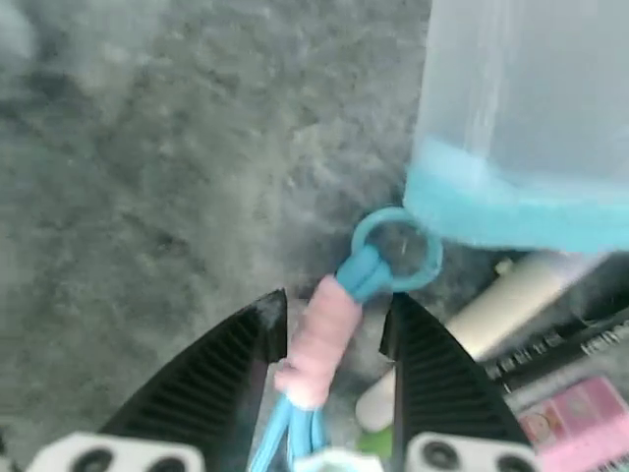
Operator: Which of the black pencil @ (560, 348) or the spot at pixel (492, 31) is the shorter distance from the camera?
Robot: spot at pixel (492, 31)
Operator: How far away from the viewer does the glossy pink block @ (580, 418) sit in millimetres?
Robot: 129
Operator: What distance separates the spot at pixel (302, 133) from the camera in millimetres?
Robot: 108
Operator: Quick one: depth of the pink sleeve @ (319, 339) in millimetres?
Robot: 121
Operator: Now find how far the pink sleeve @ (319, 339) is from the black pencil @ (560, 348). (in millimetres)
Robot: 69
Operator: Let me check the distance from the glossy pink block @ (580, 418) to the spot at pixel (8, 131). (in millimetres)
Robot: 174
